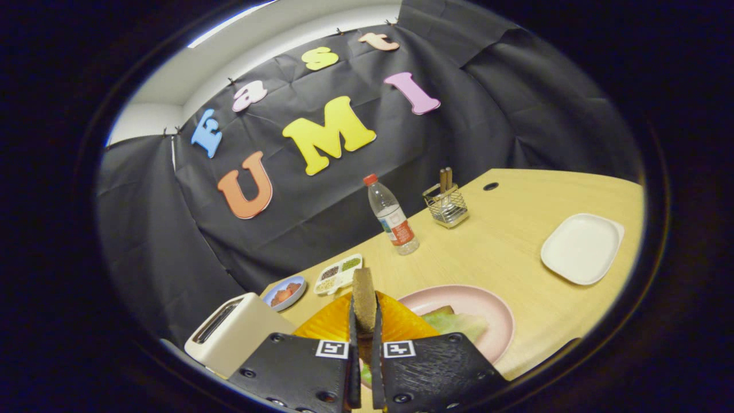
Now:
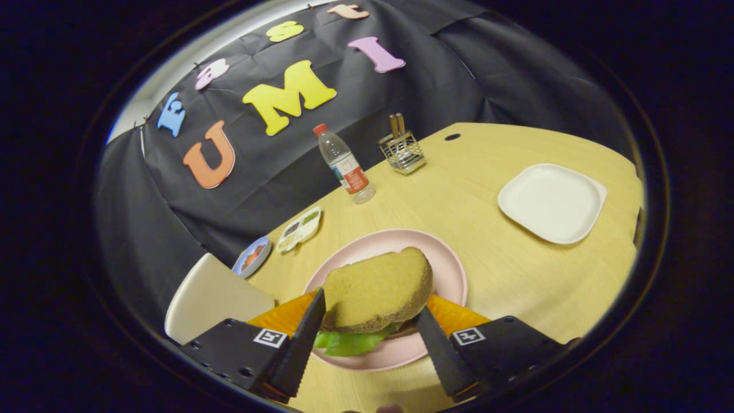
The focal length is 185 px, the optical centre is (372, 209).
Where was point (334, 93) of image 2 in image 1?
[373, 135]
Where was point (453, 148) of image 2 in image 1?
[493, 199]
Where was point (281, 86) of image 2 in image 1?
[321, 123]
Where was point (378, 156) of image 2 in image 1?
[419, 204]
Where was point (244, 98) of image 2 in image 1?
[284, 131]
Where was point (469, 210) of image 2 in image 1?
[513, 264]
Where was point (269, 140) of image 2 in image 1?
[309, 180]
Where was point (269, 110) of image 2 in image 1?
[310, 148]
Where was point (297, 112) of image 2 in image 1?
[337, 153]
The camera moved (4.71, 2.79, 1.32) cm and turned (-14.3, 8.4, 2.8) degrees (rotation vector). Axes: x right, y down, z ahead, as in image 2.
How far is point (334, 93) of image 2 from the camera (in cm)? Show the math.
In image 1: (373, 135)
Lens distortion: too large to triangulate
Depth: about 63.4 cm
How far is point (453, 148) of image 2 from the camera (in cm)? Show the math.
In image 1: (493, 199)
Lens distortion: too large to triangulate
Depth: about 45.3 cm
